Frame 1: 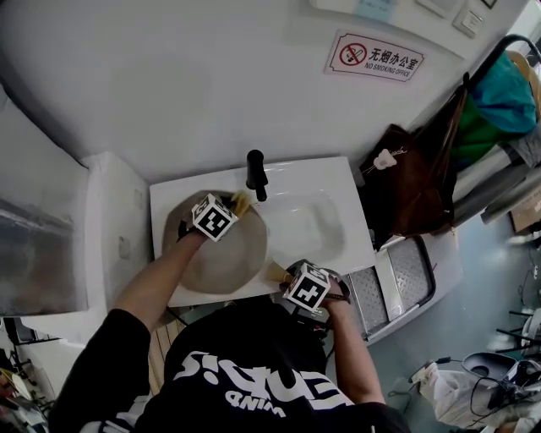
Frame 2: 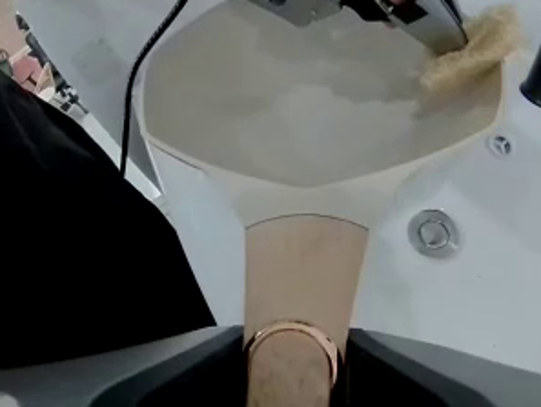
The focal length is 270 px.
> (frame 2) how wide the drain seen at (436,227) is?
around 5.5 centimetres
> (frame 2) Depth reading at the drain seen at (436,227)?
around 27.2 centimetres
